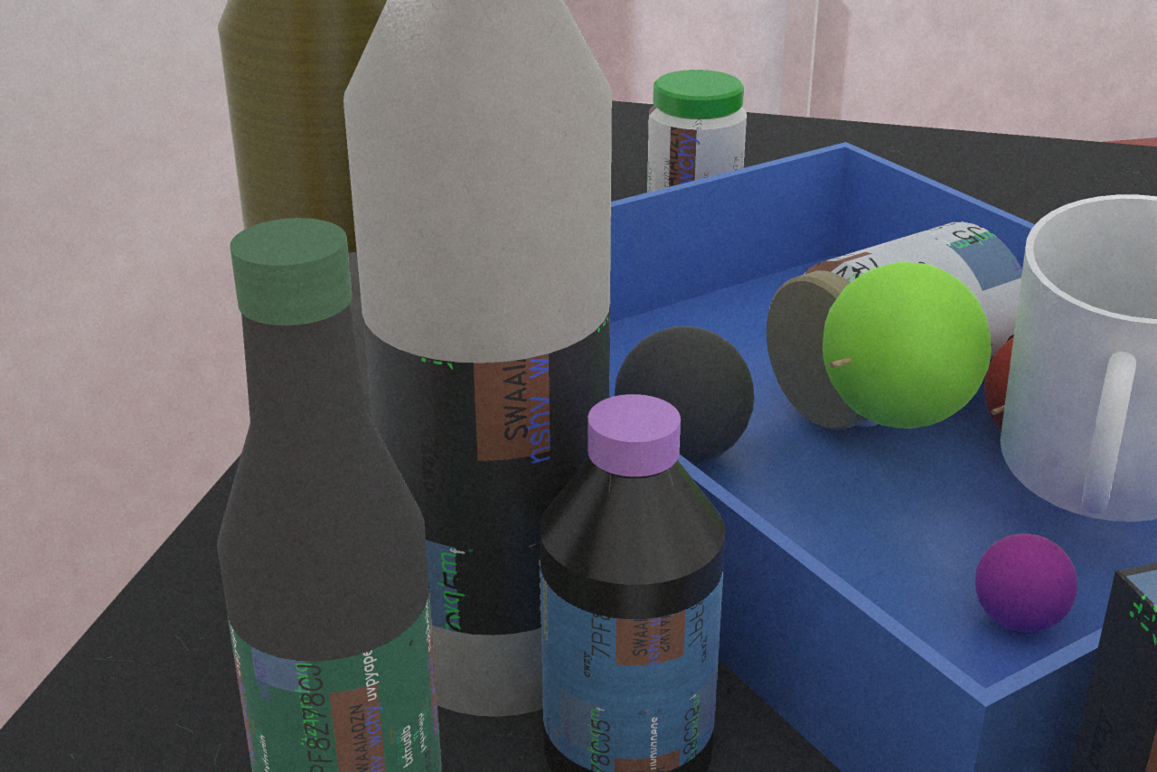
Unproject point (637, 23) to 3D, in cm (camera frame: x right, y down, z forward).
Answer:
(13.4, -82.2, 326.0)

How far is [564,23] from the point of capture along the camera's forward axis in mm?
451

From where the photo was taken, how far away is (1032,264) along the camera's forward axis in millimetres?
569

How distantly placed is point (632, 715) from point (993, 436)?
31.1 cm

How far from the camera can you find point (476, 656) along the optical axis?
536 millimetres

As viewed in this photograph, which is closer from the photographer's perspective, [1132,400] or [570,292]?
[570,292]

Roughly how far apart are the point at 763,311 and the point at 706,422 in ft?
0.645

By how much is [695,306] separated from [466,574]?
36.4cm

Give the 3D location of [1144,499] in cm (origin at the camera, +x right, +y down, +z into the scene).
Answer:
(23.2, 4.7, 58.9)

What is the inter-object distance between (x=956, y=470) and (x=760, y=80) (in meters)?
2.809

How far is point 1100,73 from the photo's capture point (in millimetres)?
3550

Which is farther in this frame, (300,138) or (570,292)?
(300,138)

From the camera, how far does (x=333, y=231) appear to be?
379mm

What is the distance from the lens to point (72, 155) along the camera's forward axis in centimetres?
90.3

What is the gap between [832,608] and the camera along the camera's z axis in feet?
1.646

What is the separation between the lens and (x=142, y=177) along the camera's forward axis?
0.985 metres

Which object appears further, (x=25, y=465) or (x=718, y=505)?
(x=25, y=465)
